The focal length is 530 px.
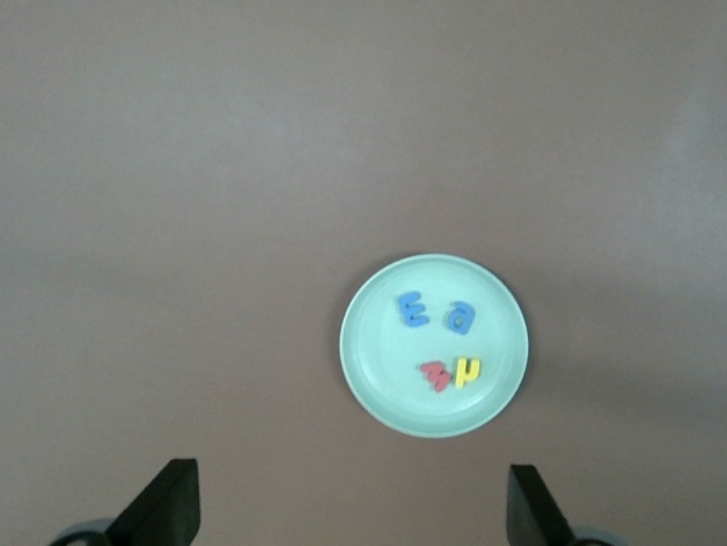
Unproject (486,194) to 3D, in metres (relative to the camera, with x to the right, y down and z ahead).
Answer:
(0.131, -0.083, 0.553)

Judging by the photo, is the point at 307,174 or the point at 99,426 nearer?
the point at 307,174

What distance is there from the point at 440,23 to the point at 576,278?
30.0 cm

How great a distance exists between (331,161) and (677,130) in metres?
0.359

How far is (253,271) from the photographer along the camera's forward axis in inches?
23.40

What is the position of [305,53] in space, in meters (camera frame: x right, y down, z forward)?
(-0.060, -0.229, 0.557)

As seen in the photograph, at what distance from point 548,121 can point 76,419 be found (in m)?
0.644

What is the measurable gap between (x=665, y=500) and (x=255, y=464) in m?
0.478

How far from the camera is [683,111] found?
1.704ft

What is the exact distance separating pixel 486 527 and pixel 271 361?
0.320 m

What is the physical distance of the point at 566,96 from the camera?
0.532 meters

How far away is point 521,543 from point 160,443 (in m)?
0.598

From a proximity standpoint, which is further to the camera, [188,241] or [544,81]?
[188,241]

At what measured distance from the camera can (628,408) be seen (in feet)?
1.846

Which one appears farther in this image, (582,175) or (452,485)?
(452,485)

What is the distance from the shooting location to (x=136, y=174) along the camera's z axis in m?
0.596

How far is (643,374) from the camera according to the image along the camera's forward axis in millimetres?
556

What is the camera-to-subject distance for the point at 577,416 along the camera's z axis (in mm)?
571

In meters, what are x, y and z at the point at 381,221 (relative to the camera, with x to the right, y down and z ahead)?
(0.020, -0.055, 0.570)

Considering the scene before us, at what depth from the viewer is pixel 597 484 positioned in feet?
1.895

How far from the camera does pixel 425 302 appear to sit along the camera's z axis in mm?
572
